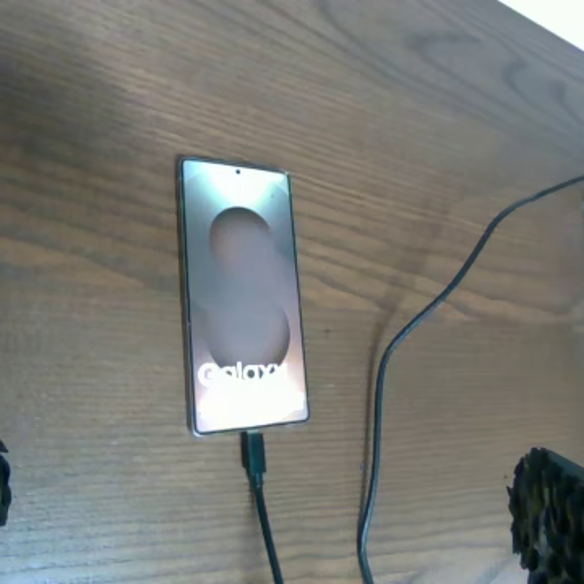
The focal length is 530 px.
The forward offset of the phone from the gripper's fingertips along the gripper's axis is 9.0 in.
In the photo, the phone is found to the left of the gripper.
